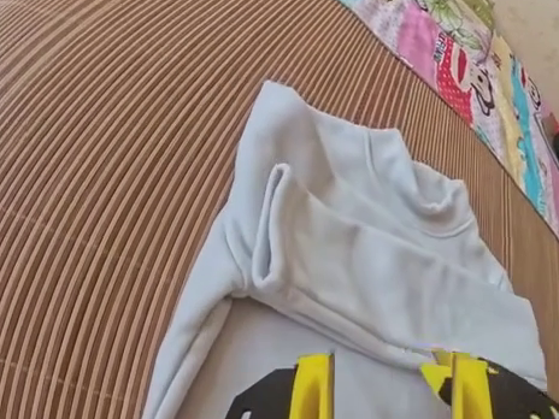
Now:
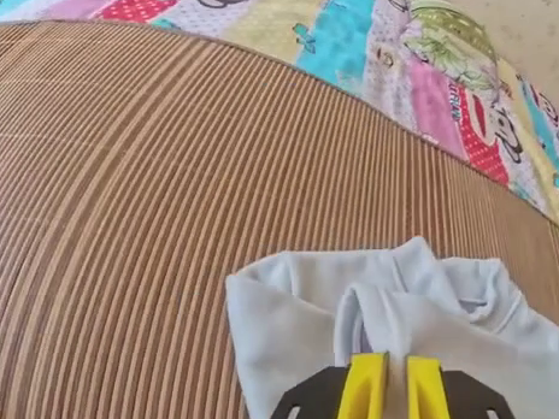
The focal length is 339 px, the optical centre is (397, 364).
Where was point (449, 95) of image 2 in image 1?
[437, 41]
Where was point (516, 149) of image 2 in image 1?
[487, 104]
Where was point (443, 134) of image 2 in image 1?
[420, 64]
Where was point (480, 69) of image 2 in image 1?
[474, 31]
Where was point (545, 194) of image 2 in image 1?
[505, 148]
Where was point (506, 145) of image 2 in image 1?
[479, 96]
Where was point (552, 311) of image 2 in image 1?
[491, 243]
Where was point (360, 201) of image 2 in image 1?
[325, 75]
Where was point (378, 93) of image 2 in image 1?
[370, 13]
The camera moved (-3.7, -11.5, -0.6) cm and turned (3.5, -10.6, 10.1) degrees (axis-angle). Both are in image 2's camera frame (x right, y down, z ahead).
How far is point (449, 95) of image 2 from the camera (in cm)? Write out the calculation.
Match in image 1: (437, 41)
Lens distortion: too large to triangulate
Estimated depth ≈ 52.1 cm
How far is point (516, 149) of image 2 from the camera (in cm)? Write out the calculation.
Match in image 1: (487, 104)
Lens distortion: too large to triangulate
Estimated depth ≈ 59.4 cm
